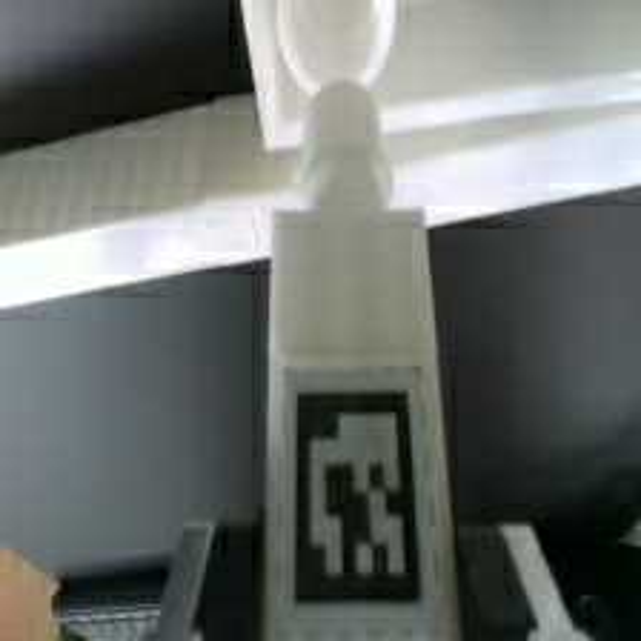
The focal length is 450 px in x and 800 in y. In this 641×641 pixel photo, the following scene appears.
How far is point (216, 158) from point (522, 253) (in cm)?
15.0

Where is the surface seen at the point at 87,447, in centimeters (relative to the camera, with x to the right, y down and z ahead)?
(-17.1, 5.4, 32.7)

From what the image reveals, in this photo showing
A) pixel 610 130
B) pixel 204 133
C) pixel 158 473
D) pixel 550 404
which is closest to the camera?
pixel 610 130

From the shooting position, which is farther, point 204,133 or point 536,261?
point 536,261

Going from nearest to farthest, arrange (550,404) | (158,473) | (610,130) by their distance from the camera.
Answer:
(610,130) → (550,404) → (158,473)

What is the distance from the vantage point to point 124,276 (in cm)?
18.1

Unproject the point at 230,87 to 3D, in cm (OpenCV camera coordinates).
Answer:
(-3.7, -5.0, 17.5)

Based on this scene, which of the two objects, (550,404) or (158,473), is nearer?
(550,404)

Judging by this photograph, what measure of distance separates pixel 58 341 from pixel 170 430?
0.080 metres

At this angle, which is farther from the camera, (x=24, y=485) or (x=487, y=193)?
(x=24, y=485)

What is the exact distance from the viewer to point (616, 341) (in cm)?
26.4

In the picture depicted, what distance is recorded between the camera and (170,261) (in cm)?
17.6

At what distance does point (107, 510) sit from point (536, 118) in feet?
1.214

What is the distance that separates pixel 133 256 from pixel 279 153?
0.202 feet

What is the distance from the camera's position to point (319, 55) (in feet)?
0.449

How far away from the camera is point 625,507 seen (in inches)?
15.21

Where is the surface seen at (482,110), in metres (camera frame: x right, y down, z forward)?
(0.050, -0.037, 0.145)

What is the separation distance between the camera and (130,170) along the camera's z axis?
17.4 centimetres

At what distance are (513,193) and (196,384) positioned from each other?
0.656ft

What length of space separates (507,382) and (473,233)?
93mm

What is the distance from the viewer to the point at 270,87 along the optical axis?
0.138 metres

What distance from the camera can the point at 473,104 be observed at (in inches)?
5.71

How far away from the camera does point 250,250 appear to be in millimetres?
173
